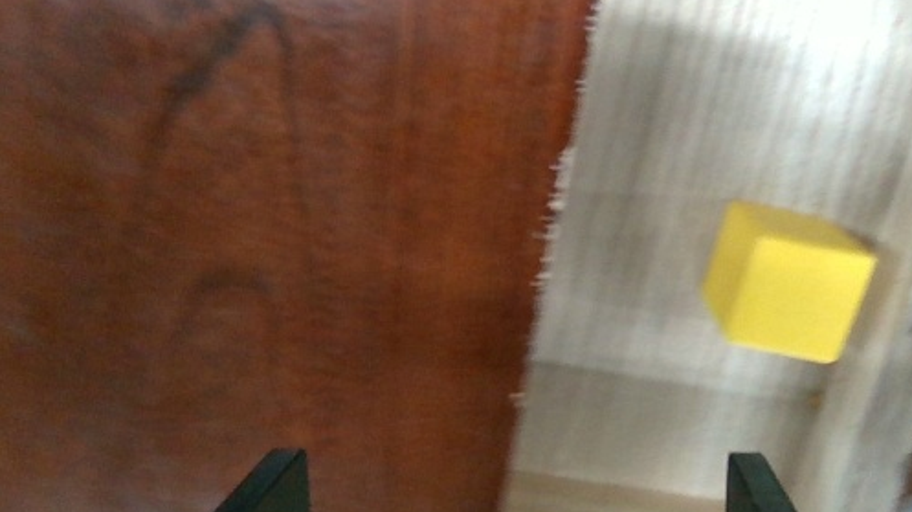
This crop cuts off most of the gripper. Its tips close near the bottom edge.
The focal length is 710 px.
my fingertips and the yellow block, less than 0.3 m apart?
yes
